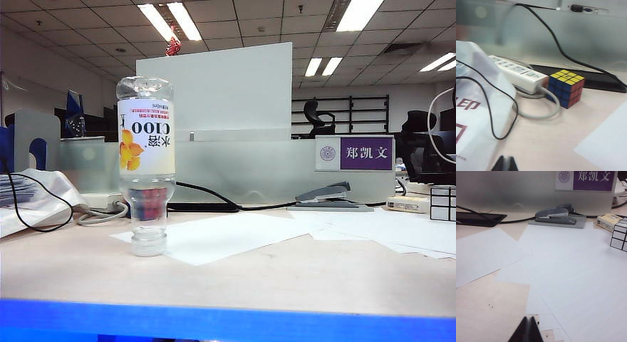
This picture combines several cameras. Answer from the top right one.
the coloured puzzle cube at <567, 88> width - 7.5 cm
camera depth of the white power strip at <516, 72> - 49.5 cm
